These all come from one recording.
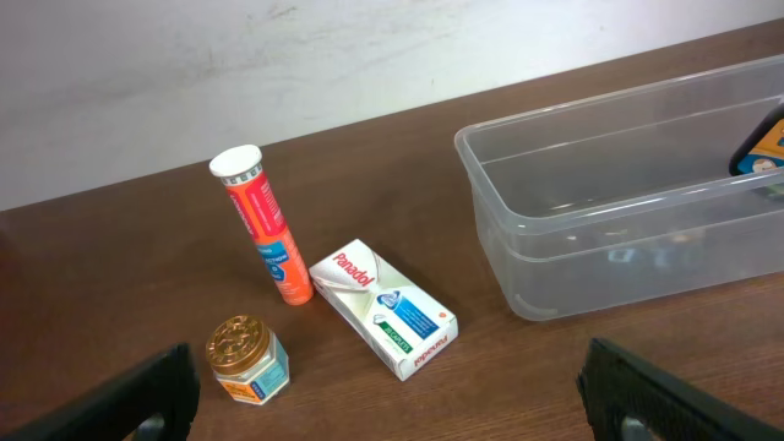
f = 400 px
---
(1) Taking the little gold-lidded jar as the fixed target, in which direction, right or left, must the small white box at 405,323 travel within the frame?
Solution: left
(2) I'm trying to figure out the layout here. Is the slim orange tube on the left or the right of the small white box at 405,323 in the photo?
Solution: left
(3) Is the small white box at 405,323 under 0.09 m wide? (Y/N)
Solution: Y
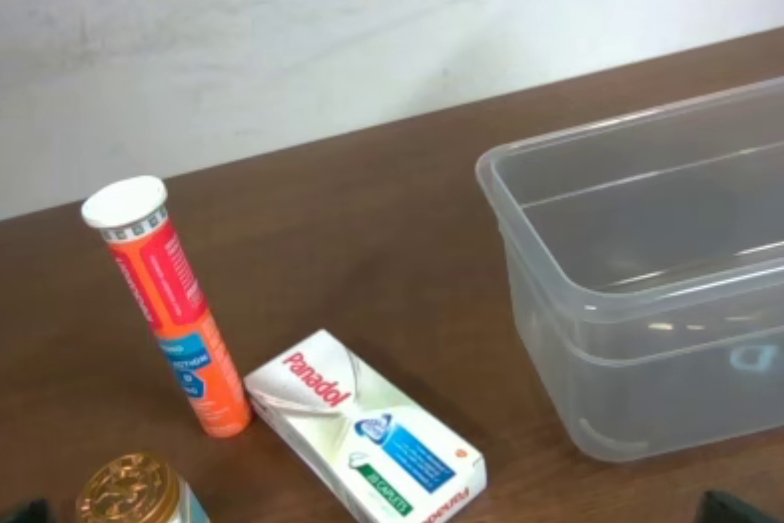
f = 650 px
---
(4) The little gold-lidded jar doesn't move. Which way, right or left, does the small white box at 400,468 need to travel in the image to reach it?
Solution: left
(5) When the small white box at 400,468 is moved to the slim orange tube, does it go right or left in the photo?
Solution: left
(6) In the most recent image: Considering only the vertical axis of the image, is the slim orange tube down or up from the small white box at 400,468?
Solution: up
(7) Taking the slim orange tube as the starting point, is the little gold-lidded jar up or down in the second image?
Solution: down
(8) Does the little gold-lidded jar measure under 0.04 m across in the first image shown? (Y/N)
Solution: N
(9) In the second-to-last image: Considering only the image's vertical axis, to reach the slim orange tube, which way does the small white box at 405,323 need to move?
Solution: up
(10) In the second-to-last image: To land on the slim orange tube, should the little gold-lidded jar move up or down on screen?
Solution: up
